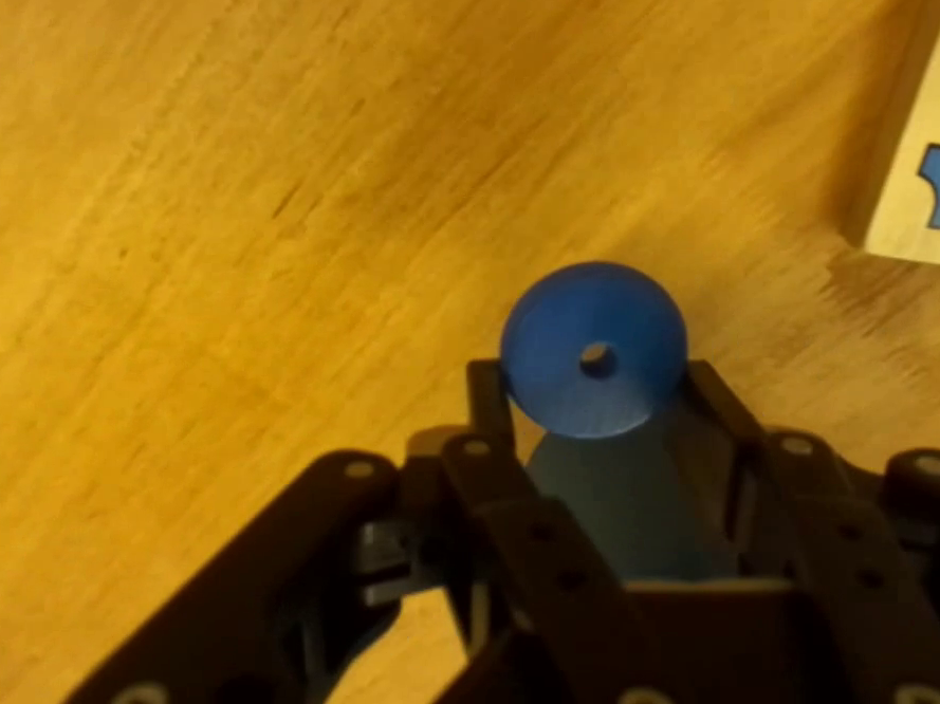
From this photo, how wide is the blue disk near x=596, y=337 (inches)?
approx. 1.5 in
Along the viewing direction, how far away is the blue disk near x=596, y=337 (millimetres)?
approx. 161 mm
